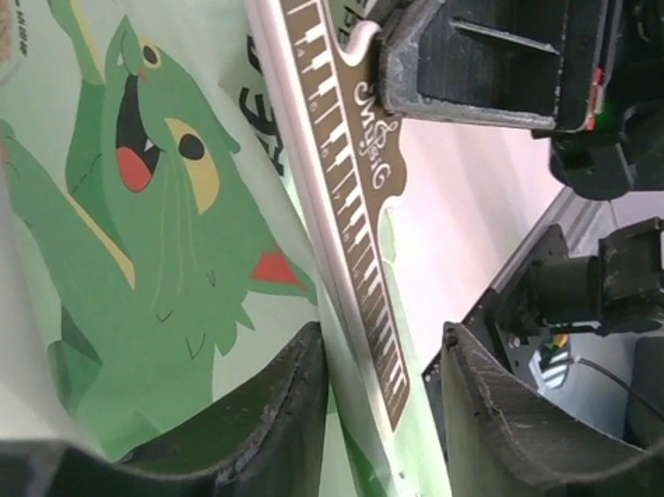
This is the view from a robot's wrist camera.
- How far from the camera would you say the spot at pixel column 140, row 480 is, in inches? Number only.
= 1.7
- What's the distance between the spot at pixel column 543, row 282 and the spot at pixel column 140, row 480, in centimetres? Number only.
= 54.8
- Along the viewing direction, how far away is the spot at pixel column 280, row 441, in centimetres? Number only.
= 7.8
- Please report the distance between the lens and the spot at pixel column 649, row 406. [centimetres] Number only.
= 68.0
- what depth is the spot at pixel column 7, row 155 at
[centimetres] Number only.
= 24.2
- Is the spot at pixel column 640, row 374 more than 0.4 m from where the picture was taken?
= Yes
